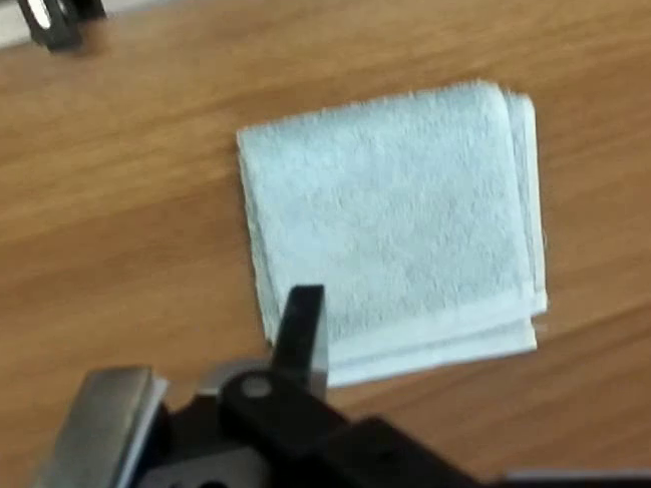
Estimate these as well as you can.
Q: If I'm looking through this camera, how far away is the towel at (399, 218) (meters)? Number only.
A: 0.459
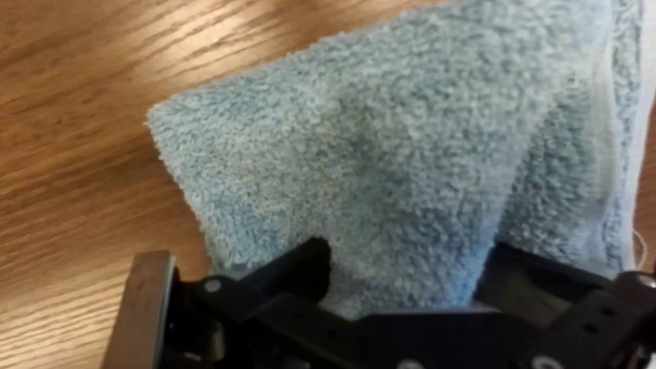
Q: If I'm looking through this camera, how far away is the towel at (359, 153) (meters)? Number only.
A: 0.124
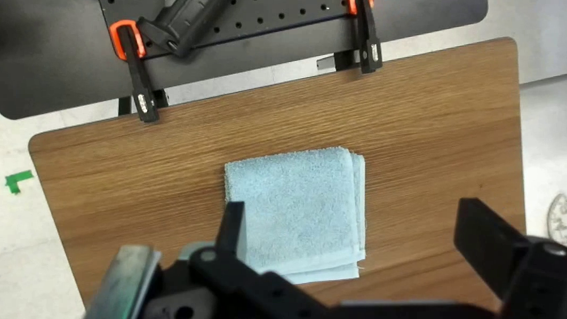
Q: If I'm looking through this camera, how far away is the towel at (300, 213) (meters)? Number only.
A: 0.513
